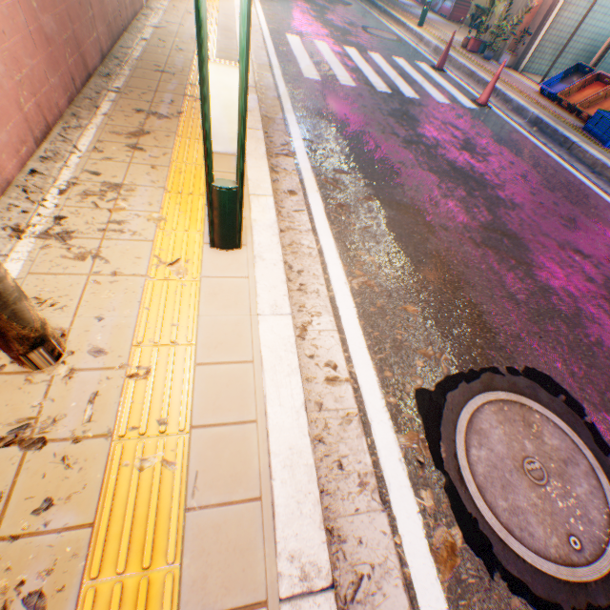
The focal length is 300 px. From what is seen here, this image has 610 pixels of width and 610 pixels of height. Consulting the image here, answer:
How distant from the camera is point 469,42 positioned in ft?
33.4

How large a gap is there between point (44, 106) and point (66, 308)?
2.14 metres

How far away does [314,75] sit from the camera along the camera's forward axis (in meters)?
6.13

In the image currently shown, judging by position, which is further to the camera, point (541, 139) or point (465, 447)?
point (541, 139)

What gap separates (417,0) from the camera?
17.0 metres

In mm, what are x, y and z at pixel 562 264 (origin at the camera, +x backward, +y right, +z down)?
(-3523, 2978, -468)

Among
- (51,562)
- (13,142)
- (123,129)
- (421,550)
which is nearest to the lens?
(51,562)

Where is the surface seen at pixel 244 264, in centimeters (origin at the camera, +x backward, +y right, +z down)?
(-226, -45, -30)

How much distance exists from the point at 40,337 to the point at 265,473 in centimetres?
123

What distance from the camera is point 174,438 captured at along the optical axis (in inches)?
57.7

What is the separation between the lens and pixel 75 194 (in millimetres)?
2377

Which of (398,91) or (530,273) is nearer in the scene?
(530,273)

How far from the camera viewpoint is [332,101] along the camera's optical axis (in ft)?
17.7

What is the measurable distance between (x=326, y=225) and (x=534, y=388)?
2253 mm

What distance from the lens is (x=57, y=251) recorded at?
6.61 ft

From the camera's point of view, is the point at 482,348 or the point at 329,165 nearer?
the point at 482,348

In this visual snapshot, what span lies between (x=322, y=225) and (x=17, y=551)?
2900 millimetres

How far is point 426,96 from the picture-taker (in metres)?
6.76

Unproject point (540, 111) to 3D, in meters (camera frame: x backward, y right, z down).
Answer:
(-7.04, 5.44, -4.45)

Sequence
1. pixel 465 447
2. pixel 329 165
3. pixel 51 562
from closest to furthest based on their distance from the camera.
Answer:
1. pixel 51 562
2. pixel 465 447
3. pixel 329 165

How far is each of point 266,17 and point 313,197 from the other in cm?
875

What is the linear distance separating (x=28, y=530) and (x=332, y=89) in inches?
276

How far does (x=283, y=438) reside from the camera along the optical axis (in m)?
1.56
